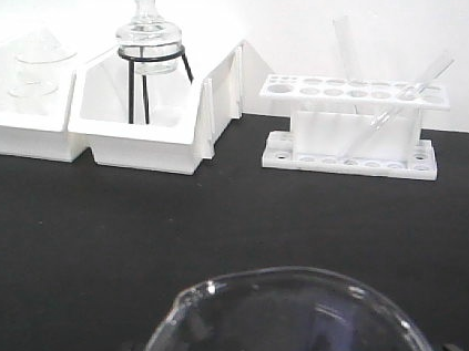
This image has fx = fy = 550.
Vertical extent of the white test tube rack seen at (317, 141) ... 3.9 in
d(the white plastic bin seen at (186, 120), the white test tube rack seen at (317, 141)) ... 6.5 in
